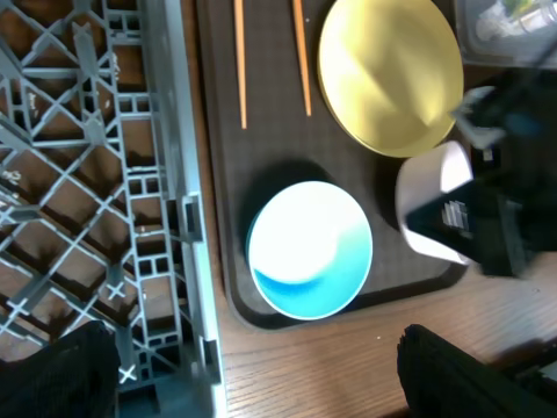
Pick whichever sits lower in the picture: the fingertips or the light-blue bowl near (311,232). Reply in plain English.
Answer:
In the picture, the fingertips appear lower than the light-blue bowl near (311,232).
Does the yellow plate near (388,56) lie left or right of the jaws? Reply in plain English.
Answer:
The answer is right.
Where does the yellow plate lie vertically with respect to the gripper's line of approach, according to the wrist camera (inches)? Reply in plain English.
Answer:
Estimate: 1.7 in up.
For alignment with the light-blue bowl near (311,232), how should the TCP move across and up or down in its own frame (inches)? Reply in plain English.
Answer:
It's 2.2 in right and 4.4 in down.
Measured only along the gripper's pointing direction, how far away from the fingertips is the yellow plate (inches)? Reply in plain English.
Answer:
14.5 in or so.
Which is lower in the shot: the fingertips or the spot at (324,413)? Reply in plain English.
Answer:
In the shot, the spot at (324,413) appears lower than the fingertips.
